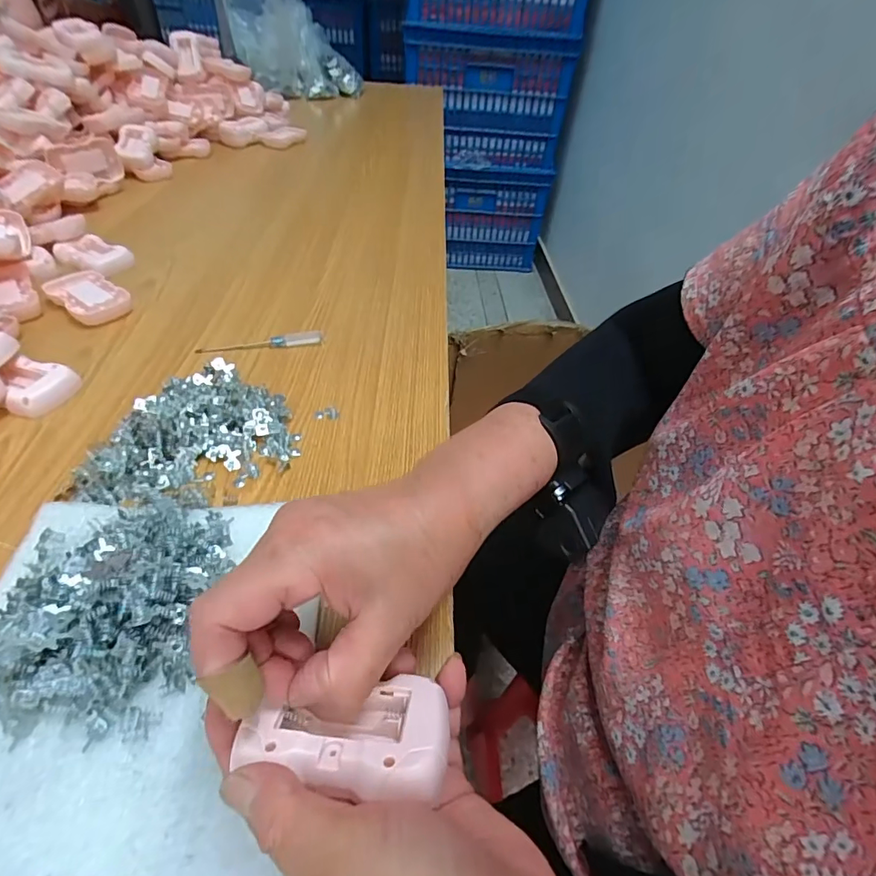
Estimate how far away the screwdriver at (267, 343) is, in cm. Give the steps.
Edges: (195, 351), (323, 337)
True span parallel to the image plane ≈ 12.6 cm
Span in pixels = √((323 − 195)² + (351 − 337)²) = 129 px
Focal length ≈ 480 px
Depth = focal length × true span ÷ span in pixels = 480 × 12.6 ÷ 129 = 46.9 cm
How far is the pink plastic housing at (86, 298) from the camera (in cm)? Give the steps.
Edges: (55, 278), (121, 317)
True span parallel to the image plane ≈ 7.9 cm
Span in pixels = √((121 − 55)² + (317 − 278)²) = 77 px
Depth = focal length × true span ÷ span in pixels = 480 × 7.9 ÷ 77 = 49.2 cm
